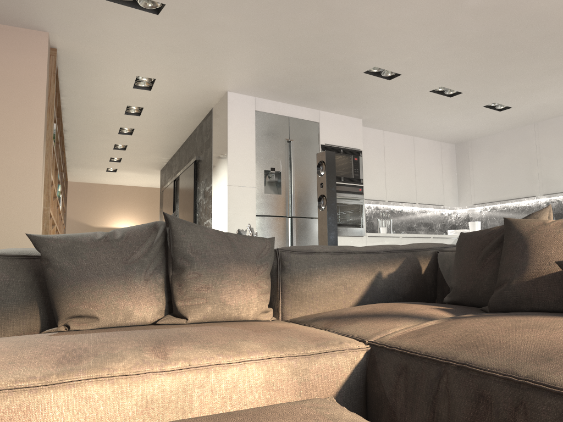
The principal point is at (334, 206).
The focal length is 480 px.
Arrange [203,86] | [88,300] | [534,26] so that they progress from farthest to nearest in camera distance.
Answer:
1. [203,86]
2. [534,26]
3. [88,300]

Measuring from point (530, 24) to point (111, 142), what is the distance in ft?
19.5

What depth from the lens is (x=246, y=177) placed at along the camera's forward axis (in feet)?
17.2

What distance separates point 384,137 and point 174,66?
3269mm

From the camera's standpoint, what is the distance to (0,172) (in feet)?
11.8

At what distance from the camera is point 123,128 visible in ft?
21.5

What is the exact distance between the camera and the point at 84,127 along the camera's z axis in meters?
6.40

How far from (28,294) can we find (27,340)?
0.38 m

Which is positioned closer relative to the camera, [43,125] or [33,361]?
[33,361]

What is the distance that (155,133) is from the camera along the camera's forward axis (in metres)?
6.77

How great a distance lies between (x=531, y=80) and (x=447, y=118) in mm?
1423

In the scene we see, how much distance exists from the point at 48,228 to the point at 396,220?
4.74m

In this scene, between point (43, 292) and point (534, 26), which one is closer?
point (43, 292)

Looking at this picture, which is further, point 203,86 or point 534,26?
point 203,86

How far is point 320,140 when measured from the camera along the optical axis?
233 inches

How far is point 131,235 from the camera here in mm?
1659

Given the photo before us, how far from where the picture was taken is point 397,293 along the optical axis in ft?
7.20

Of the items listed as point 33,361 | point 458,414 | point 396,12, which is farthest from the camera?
point 396,12

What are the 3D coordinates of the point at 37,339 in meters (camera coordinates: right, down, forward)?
(-0.78, 0.35, 1.26)

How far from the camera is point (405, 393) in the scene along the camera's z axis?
1.17 m

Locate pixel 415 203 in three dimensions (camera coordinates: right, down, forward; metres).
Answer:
(1.20, -0.04, 7.15)

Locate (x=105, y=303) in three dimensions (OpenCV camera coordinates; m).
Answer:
(-0.71, 0.30, 1.50)

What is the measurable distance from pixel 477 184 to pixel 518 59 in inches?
123
